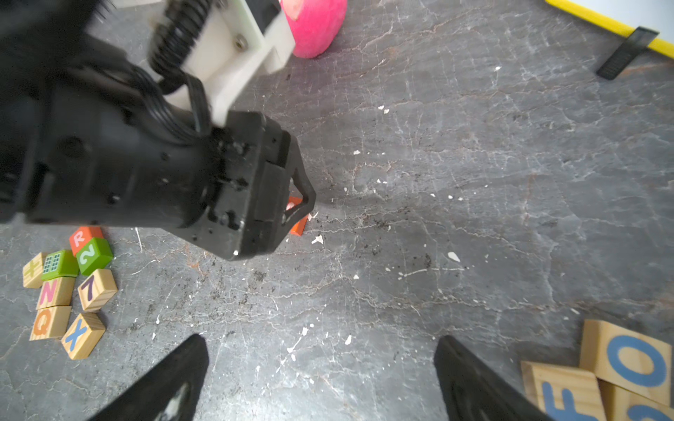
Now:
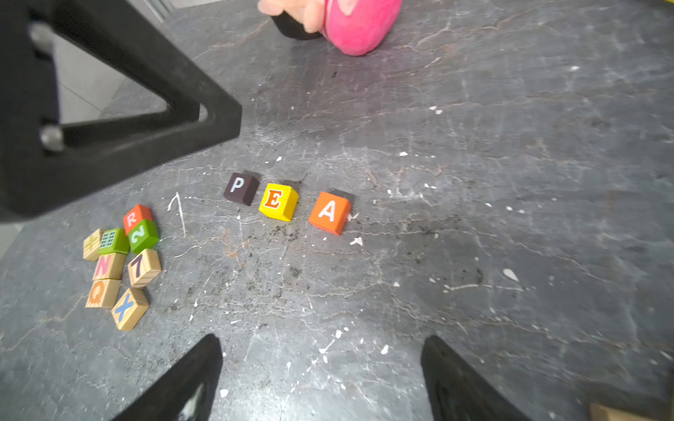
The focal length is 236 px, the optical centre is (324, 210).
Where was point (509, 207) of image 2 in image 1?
[450, 196]
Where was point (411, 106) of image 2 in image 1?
[361, 106]
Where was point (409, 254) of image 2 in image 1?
[366, 247]
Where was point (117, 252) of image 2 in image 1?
[64, 275]
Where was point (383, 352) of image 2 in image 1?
[347, 342]
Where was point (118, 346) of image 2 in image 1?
[72, 377]
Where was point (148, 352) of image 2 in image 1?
[108, 378]
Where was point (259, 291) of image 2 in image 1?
[225, 299]
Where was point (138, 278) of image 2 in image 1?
[91, 301]
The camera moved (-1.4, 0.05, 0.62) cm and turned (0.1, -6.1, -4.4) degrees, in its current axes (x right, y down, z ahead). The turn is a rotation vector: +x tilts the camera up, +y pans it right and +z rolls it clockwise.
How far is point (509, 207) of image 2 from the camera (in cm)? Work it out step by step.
In image 1: (450, 196)
Lens distortion: small
Without the rotation = (450, 196) rotated by (-0.1, 6.1, 4.4) degrees = (485, 207)
Parallax in x = 485 − 509 = -24 px
Pixels from centre = 485 − 324 = 161 px
Depth = (focal length × move right − pixels from centre × move ahead) / parallax = (236 × (-1.4) − 161 × 0.62) / (-24) = (-330.4 − 99.82) / (-24) = -430.22 / (-24) = 17.9 cm
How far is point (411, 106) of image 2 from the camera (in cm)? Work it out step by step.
In image 1: (361, 106)
Lens distortion: small
Without the rotation = (361, 106) rotated by (-0.1, 6.1, 4.4) degrees = (395, 108)
Parallax in x = 395 − 411 = -16 px
Pixels from centre = 395 − 324 = 71 px
Depth = (focal length × move right − pixels from centre × move ahead) / parallax = (236 × (-1.4) − 71 × 0.62) / (-16) = (-330.4 − 44.02) / (-16) = -374.42 / (-16) = 23.4 cm
